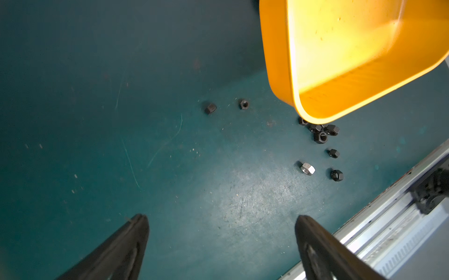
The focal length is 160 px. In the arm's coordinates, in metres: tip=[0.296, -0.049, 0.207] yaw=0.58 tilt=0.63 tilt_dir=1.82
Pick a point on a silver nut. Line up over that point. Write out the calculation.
Silver nut: at (307, 168)
Where the gripper would land: (197, 179)
Offset right in the image ≈ 0.216 m
Offset up in the image ≈ 0.015 m
Image right, in the arm's axes = (cos(yaw), sin(yaw)) = (cos(0.58), sin(0.58)) = (0.836, 0.548)
Image up, in the arm's axes = (-sin(yaw), cos(yaw)) = (-0.548, 0.836)
Move = offset right × image right + offset up × image up = 0.216 × (0.836, 0.548) + 0.015 × (-0.548, 0.836) = (0.172, 0.131) m
New position = tip + move = (0.296, -0.049) + (0.172, 0.131) = (0.468, 0.082) m
Length of the move = √(0.172² + 0.131²) = 0.216 m
Lined up already (within 0.02 m)? 0.216 ≥ 0.02, so no
